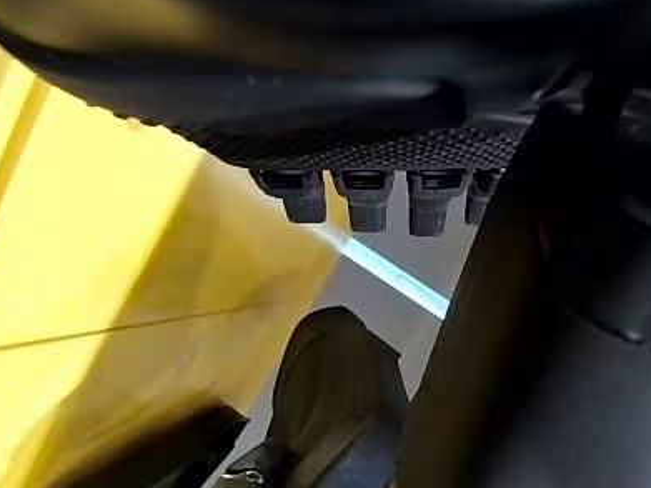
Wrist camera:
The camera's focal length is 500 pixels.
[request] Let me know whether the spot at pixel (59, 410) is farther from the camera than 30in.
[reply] nope
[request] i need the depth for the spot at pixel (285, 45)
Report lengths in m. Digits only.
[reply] 0.054
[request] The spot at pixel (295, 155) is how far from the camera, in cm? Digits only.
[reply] 8.8
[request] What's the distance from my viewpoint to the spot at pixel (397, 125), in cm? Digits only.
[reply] 6.8
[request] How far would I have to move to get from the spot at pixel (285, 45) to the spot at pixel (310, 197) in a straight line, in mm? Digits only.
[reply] 80
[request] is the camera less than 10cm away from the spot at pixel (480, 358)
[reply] yep
